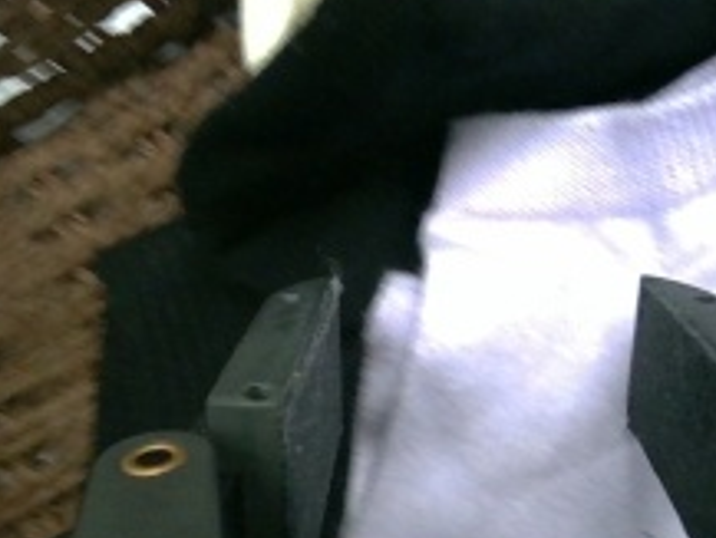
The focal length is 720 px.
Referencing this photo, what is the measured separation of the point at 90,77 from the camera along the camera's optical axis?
0.549 feet

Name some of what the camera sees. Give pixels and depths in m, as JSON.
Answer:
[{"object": "lavender cloth", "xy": [707, 176], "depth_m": 0.108}, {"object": "black cloth", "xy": [506, 11], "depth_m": 0.093}]

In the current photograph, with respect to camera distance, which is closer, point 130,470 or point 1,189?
point 130,470

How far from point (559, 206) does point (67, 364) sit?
103 mm

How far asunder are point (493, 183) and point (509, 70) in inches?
0.78

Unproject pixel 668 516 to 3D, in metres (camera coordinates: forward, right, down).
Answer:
(0.095, 0.043, 0.035)

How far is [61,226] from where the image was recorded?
15.9cm

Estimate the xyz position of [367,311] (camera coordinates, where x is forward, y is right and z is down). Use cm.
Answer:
(10.3, 0.2, 0.6)

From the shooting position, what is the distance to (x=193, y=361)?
13.3cm

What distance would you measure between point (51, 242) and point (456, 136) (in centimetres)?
9.2

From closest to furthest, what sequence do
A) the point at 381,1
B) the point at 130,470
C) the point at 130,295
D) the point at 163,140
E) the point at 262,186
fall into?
the point at 130,470 < the point at 381,1 < the point at 262,186 < the point at 130,295 < the point at 163,140

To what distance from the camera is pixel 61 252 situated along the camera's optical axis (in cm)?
15.7

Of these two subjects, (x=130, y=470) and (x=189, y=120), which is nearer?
(x=130, y=470)

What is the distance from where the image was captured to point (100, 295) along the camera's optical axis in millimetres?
153

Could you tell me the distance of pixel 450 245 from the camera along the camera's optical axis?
0.378 ft

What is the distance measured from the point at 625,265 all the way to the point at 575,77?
0.031m

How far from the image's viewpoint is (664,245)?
0.113m

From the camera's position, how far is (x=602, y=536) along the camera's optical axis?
10.3 cm
